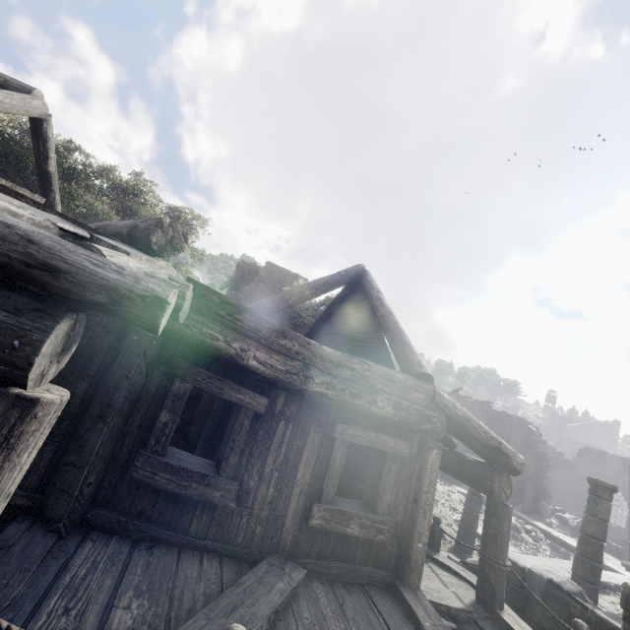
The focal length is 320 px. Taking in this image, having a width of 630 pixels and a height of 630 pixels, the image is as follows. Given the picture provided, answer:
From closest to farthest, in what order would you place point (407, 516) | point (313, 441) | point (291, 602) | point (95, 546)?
point (95, 546) < point (291, 602) < point (313, 441) < point (407, 516)

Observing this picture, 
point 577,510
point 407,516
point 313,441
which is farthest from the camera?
point 577,510

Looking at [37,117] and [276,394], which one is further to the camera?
[37,117]

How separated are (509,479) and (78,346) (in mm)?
7406

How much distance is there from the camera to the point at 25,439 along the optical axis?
1798 millimetres

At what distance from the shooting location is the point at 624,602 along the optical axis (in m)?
5.17

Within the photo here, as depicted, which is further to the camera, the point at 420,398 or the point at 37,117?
the point at 37,117

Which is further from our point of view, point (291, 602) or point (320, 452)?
point (320, 452)

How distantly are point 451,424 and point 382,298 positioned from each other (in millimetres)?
3419

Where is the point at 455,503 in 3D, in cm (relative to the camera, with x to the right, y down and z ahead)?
(727, 977, 1633)

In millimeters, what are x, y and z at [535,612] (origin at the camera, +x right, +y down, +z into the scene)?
(4483, 6041, 6391)

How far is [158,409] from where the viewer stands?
4016 millimetres

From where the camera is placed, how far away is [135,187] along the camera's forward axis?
17.4 m

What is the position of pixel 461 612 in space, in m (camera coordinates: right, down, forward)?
(2.32, 4.73, 5.00)

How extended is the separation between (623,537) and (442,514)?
84.1 ft

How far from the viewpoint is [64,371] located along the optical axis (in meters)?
3.65

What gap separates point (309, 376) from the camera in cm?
455

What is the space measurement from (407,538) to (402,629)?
3.54ft

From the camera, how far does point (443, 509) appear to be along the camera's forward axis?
44.5 ft

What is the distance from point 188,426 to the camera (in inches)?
432

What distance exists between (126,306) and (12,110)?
823 cm

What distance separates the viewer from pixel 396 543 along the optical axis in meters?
4.83

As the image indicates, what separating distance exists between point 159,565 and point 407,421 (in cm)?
368
